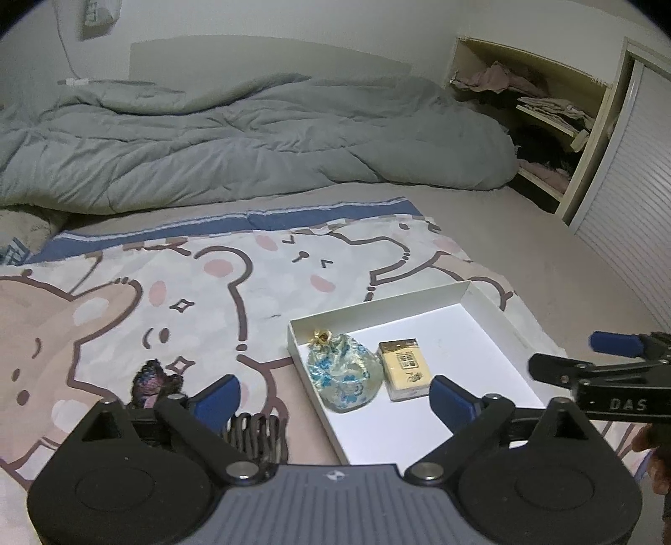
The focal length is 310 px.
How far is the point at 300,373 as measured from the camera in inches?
14.25

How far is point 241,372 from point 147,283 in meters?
0.220

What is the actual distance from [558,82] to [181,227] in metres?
1.742

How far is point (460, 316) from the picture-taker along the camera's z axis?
495mm

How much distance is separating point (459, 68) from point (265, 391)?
1.671 metres

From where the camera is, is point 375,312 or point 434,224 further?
point 434,224

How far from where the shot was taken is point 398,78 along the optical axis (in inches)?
38.08

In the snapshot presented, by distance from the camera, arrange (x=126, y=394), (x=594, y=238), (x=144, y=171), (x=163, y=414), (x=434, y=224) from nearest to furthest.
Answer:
(x=163, y=414), (x=126, y=394), (x=144, y=171), (x=434, y=224), (x=594, y=238)

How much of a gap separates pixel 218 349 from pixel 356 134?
720mm

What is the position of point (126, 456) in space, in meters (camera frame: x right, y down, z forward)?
(-0.050, 0.036, 0.056)

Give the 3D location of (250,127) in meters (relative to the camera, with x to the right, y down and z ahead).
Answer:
(-0.243, -0.516, 0.776)

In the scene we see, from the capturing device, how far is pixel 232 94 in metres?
0.802

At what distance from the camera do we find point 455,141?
3.161 feet

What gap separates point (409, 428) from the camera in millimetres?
339

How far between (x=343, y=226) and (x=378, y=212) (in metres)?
0.135

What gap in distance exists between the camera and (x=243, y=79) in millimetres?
819

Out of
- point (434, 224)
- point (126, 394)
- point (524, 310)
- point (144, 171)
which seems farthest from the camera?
point (434, 224)

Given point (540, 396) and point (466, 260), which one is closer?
point (540, 396)

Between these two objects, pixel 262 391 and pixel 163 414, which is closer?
pixel 163 414

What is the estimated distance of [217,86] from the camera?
2.568 feet

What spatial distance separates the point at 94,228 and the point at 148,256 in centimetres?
24.5

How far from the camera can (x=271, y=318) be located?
0.430 metres

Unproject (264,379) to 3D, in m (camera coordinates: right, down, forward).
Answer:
(-0.084, 0.087, 0.360)
